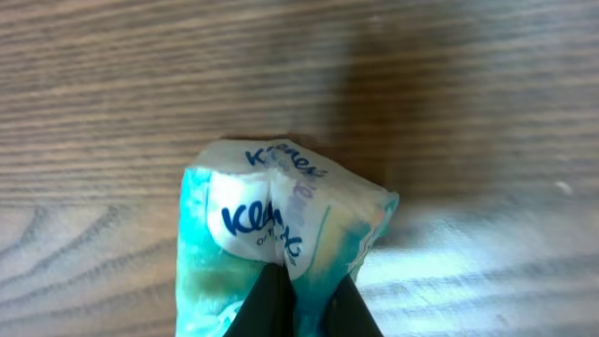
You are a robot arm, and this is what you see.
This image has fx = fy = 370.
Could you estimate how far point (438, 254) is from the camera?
about 0.101 metres

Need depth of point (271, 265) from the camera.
about 0.093 metres

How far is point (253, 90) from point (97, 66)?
about 0.049 metres

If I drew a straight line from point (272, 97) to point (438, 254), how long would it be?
about 0.063 metres

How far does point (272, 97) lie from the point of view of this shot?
about 0.096 metres

